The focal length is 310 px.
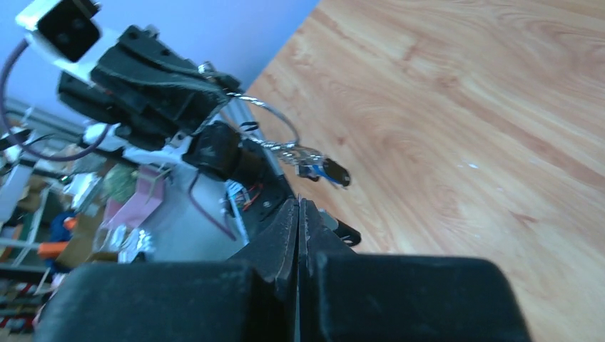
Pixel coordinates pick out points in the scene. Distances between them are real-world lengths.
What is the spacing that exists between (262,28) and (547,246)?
2.226ft

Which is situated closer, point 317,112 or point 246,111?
point 317,112

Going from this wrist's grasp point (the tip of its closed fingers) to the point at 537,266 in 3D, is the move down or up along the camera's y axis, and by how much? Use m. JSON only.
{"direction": "down", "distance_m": 0.071}

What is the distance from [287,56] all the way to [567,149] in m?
0.54

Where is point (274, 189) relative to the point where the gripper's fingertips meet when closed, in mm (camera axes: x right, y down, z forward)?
(-38, 17, 386)

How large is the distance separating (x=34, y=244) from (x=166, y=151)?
3.87 metres

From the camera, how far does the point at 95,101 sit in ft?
1.08

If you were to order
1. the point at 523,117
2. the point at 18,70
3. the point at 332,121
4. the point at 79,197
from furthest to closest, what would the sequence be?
the point at 79,197
the point at 18,70
the point at 332,121
the point at 523,117

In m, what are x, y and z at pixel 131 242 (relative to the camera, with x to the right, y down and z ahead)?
(-0.442, 0.193, 0.800)

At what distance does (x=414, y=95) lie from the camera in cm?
42.8

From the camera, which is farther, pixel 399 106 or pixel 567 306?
pixel 399 106

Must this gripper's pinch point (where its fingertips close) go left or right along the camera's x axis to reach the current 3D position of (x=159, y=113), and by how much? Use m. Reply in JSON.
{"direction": "left", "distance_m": 0.127}

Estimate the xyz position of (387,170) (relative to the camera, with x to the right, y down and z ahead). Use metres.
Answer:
(0.119, 0.002, 0.412)

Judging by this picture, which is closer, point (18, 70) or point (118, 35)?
point (118, 35)

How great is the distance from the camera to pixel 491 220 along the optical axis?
311 millimetres

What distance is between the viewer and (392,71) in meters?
0.47

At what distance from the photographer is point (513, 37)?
36.5 cm

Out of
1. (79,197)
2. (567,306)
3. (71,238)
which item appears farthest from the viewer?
(71,238)

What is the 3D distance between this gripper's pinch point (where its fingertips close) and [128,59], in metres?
0.21

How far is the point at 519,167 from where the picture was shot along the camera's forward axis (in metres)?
0.31

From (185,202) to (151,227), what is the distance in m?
0.16

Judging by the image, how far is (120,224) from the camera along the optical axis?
0.81 metres

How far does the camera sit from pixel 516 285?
0.917 feet

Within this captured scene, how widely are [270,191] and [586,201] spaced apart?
40.8 cm

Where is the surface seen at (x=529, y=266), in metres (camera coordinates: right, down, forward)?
(0.211, 0.089, 0.279)

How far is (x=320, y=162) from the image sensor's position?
1.070 feet

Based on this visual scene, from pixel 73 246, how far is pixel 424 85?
10.151ft
